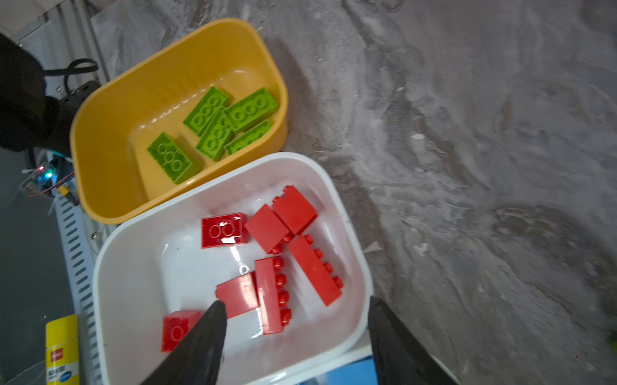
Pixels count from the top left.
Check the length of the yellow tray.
The longest measurement of the yellow tray is around 242 mm.

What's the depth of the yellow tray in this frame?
The range from the camera to the yellow tray is 295 mm.

